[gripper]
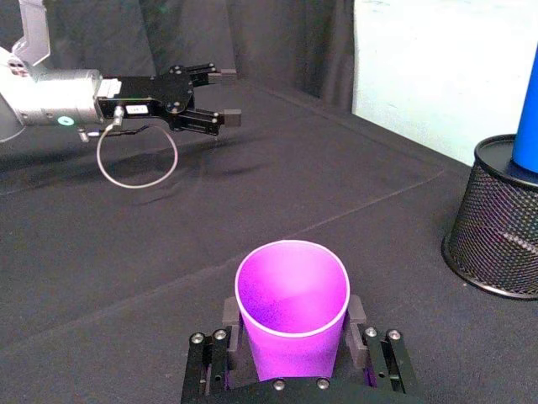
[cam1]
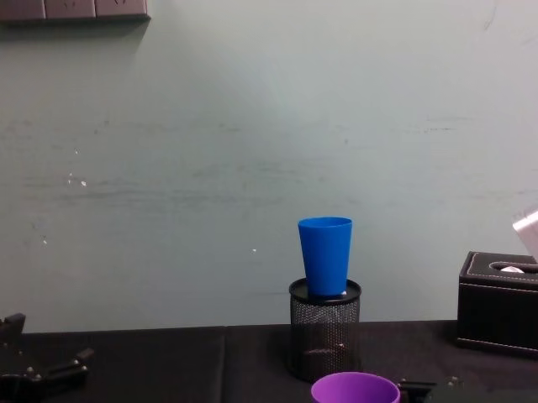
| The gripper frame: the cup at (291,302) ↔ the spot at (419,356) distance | 106mm |
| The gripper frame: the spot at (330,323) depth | 139mm |
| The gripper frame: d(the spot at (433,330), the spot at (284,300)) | 125mm |
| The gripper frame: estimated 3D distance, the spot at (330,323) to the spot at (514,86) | 652mm |
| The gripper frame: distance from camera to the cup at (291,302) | 179mm |
